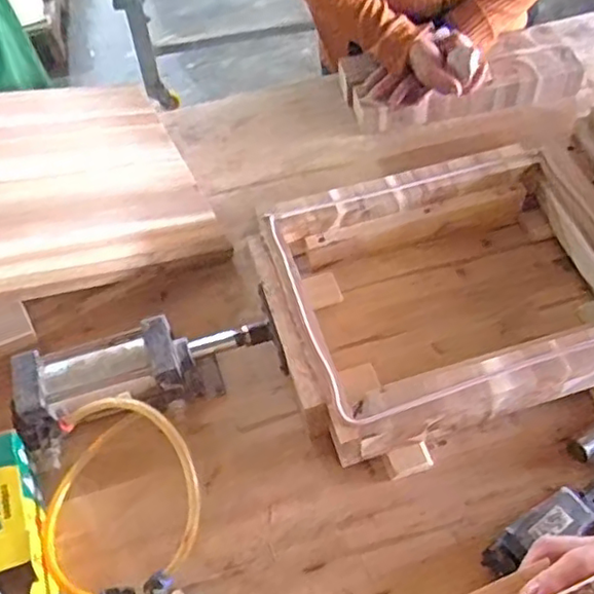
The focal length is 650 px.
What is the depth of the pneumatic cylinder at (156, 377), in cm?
74.1
